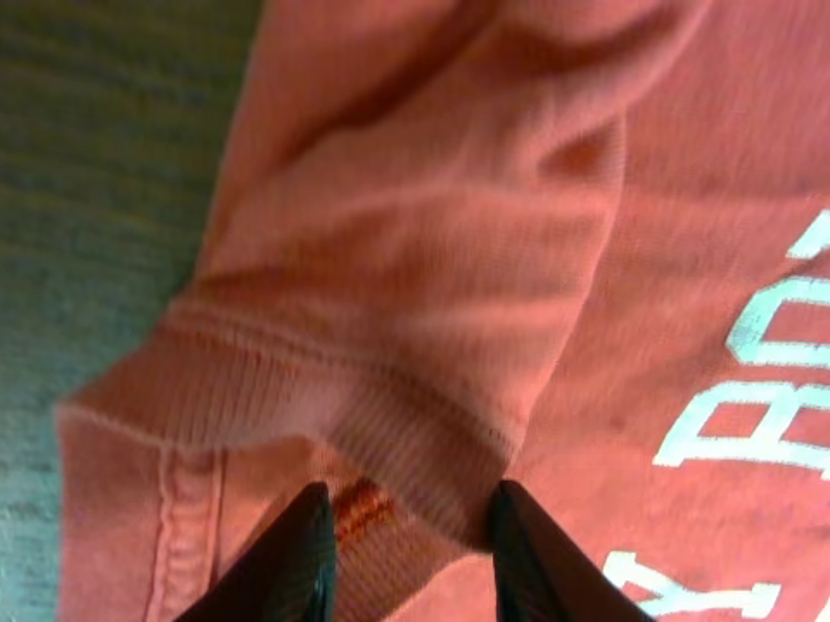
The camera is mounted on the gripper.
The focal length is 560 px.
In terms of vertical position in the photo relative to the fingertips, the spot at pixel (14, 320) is further up.
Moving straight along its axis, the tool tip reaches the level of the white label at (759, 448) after 0.018 m.
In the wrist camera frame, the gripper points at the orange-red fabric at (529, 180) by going up.
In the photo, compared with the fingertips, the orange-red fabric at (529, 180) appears higher.
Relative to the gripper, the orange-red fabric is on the right.
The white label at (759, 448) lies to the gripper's right.
